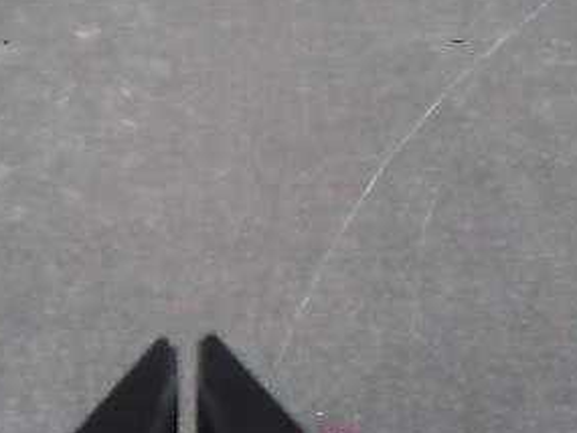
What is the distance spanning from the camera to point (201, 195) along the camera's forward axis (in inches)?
13.68

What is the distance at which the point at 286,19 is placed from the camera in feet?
1.556

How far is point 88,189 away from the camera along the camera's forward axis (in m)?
0.346

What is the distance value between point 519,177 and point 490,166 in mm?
11

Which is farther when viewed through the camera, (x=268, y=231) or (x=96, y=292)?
(x=268, y=231)

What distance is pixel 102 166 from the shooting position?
357 mm

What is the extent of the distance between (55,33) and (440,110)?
0.193m

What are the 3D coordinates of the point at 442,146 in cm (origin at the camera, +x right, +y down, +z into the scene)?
(6.3, -2.9, 38.6)

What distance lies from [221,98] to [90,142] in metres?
0.067

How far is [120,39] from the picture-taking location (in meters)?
0.445

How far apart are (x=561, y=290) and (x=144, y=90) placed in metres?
0.196

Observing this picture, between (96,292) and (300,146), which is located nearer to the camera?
(96,292)

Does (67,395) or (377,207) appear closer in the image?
(67,395)

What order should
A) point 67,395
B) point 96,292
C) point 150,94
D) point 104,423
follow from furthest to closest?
point 150,94 → point 96,292 → point 67,395 → point 104,423

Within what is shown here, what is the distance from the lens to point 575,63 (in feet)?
1.482

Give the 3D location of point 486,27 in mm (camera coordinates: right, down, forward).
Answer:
(101, -97, 478)

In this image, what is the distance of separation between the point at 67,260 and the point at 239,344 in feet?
0.230

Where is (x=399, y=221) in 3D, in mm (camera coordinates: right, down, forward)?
(41, 2, 344)

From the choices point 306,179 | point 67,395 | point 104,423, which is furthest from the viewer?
point 306,179

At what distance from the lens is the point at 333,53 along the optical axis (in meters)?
0.445

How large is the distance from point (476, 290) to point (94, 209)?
5.44 inches

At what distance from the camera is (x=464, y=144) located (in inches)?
15.24

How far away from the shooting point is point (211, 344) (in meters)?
0.118
